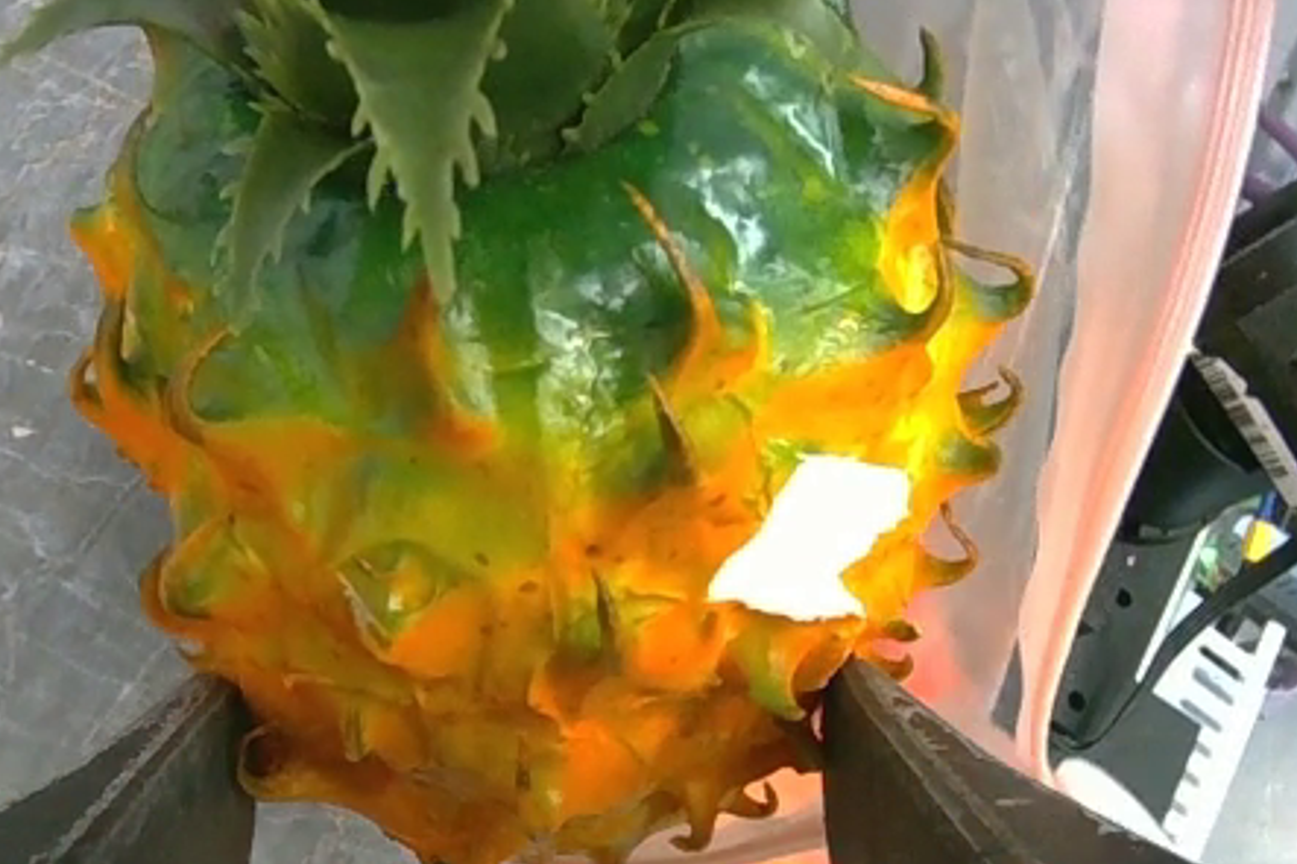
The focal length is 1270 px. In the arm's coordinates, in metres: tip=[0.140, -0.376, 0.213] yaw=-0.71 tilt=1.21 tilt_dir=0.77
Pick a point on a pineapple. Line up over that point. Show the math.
Pineapple: pixel (543, 285)
Where the gripper would land: (542, 694)
Error right in the image ≈ -0.013 m
Error up in the image ≈ 0.019 m
Image right, in the arm's axes = (cos(yaw), sin(yaw)) = (cos(-0.71), sin(-0.71)) = (0.758, -0.652)
Image up, in the arm's axes = (-sin(yaw), cos(yaw)) = (0.652, 0.758)
Move = error right * image right + error up * image up = -0.013 * (0.758, -0.652) + 0.019 * (0.652, 0.758) = (0.003, 0.023) m
New position = tip + move = (0.140, -0.376) + (0.003, 0.023) = (0.143, -0.353) m
Distance to move = sqrt(0.003^2 + 0.023^2) = 0.023 m
Lined up before the move (within 0.02 m)? 0.023 >= 0.02, so no
